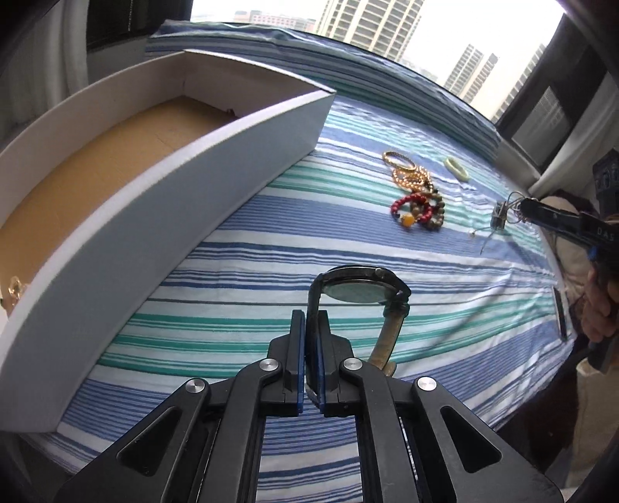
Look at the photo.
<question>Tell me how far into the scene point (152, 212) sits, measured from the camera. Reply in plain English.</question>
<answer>0.126 m or so.</answer>
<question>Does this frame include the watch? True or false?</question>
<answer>true</answer>
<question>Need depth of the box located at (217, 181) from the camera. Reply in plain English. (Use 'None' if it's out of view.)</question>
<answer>Close to 0.176 m.</answer>
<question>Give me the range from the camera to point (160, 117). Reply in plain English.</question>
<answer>Its depth is about 0.291 m.</answer>
